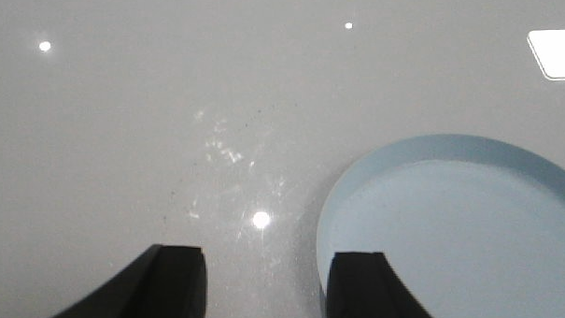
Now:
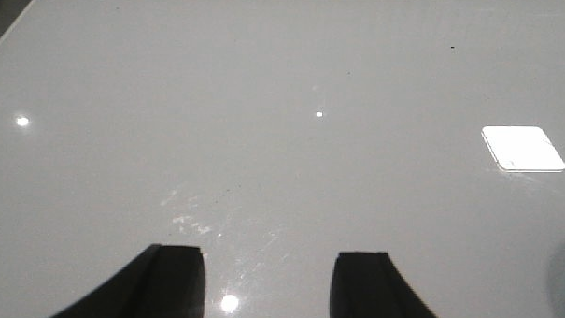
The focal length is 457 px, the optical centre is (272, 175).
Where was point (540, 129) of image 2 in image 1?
out of view
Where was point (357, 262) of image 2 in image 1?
on the gripper
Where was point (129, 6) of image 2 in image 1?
out of view
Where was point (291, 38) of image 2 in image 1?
out of view
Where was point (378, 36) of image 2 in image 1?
out of view
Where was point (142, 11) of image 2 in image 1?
out of view
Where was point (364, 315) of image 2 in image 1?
on the gripper
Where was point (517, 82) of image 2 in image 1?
out of view
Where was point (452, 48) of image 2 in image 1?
out of view
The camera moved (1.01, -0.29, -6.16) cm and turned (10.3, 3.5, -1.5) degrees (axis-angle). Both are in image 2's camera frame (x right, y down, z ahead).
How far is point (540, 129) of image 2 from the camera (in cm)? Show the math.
In image 1: out of view, so can't triangulate
Depth: about 51.5 cm
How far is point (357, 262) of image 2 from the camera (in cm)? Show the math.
In image 1: it moves with the camera, so can't triangulate
Depth: about 10.8 cm
